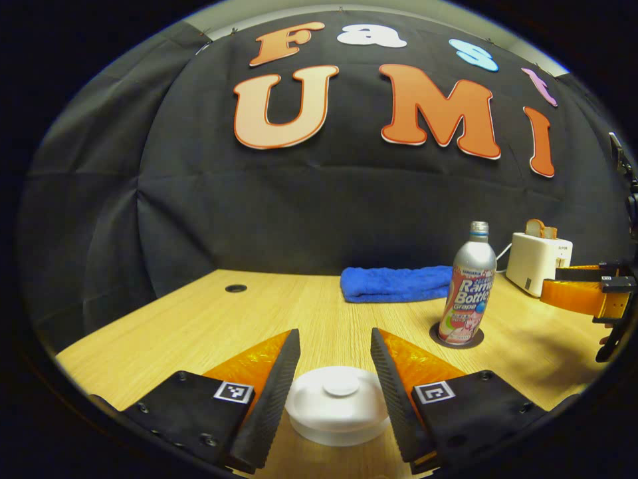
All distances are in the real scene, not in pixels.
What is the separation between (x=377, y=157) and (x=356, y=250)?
29.0 centimetres

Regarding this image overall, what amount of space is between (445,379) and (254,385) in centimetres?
9.0

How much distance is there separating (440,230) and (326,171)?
358 mm

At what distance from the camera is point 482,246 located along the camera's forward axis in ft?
0.704

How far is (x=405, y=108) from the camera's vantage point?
0.431 m

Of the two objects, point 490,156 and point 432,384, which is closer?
point 432,384

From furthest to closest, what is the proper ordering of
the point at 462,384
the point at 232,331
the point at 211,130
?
1. the point at 211,130
2. the point at 232,331
3. the point at 462,384

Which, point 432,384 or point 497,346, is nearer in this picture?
point 432,384

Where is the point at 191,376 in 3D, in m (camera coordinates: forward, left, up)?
(0.065, 0.061, -0.071)

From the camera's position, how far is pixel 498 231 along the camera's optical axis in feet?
1.577

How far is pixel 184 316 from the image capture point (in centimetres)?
32.4

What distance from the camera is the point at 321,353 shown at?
0.835ft

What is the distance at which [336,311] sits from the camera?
393 mm

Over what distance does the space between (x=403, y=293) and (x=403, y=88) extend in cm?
60.9

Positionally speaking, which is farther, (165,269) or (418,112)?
(165,269)

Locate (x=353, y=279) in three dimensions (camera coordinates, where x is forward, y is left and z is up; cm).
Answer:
(50.4, -8.4, -10.9)

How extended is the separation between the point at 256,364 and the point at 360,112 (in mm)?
607

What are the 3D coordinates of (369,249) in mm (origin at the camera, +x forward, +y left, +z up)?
(569, -137, -30)

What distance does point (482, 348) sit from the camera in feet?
0.656

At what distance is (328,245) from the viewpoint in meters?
0.581

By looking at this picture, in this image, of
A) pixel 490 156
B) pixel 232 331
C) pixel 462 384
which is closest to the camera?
pixel 462 384

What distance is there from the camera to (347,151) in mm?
500

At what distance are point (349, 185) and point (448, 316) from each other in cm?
41.3
